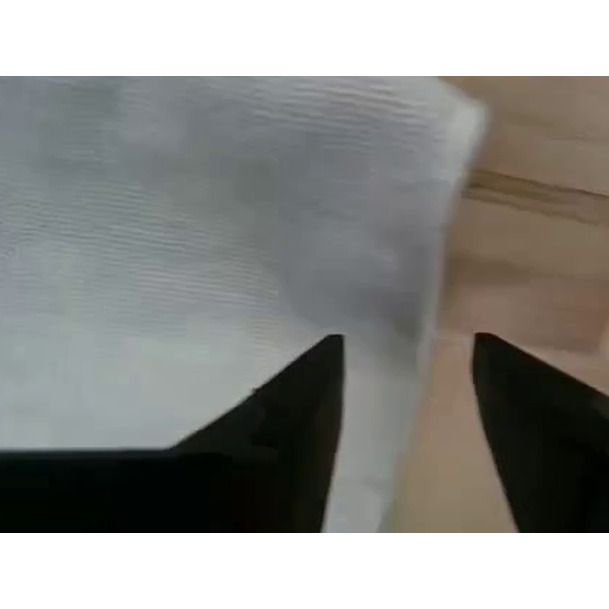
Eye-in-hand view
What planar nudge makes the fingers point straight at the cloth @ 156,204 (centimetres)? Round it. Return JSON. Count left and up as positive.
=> {"left_cm": 6, "up_cm": 3}
